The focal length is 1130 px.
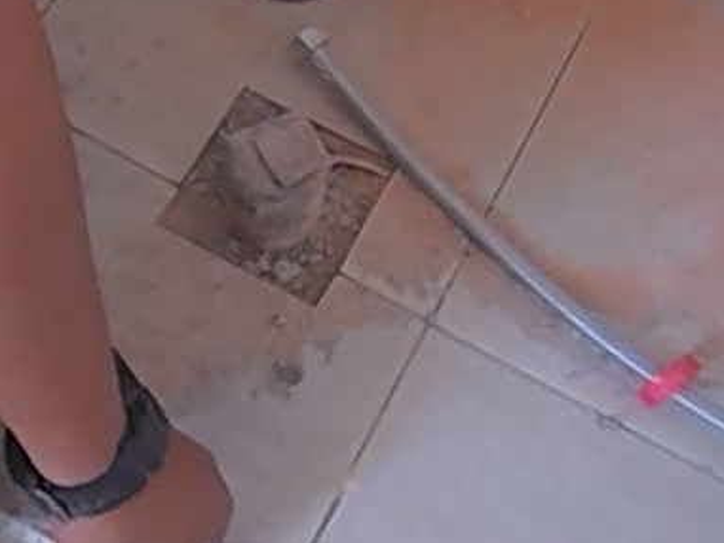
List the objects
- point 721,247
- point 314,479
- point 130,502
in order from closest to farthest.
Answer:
point 130,502 → point 314,479 → point 721,247

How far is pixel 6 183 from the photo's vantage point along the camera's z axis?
0.303m

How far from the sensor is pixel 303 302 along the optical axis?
2.131 ft

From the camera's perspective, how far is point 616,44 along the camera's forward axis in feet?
2.355

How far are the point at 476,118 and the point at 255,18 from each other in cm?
15.1

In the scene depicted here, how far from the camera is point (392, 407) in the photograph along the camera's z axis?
0.638m

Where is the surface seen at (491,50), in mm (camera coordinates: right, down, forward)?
(81, -140, 715)

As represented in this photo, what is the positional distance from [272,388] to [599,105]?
0.880 ft

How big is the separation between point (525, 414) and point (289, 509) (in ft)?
0.469

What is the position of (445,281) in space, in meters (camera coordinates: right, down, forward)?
(0.048, 0.006, 0.663)

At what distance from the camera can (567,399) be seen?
652 mm

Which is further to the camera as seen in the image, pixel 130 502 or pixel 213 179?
pixel 213 179

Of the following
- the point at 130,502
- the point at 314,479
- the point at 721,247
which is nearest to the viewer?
the point at 130,502

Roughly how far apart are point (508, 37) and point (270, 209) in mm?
213

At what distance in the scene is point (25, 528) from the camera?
1.884 ft

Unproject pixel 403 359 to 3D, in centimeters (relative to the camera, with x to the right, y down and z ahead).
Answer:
(2.3, 5.0, 64.8)

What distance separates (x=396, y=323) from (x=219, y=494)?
0.167 m

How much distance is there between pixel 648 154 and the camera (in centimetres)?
69.8

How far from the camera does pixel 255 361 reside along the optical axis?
63.4 cm

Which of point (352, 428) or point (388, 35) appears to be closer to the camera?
point (352, 428)

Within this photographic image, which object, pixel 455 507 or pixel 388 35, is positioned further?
pixel 388 35

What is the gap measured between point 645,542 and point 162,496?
28.0cm

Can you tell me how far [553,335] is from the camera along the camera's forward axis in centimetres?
65.8
